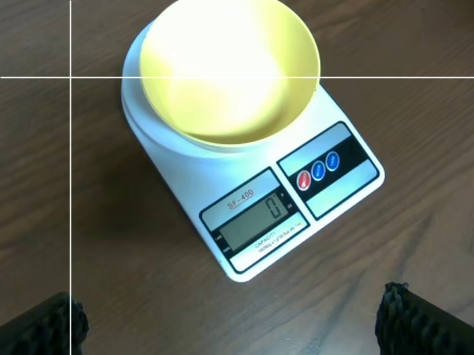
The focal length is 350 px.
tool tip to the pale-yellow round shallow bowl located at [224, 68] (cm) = 22.1
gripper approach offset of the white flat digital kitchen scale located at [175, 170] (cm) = 17.7
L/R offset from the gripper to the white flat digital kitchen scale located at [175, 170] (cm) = left: 4.3
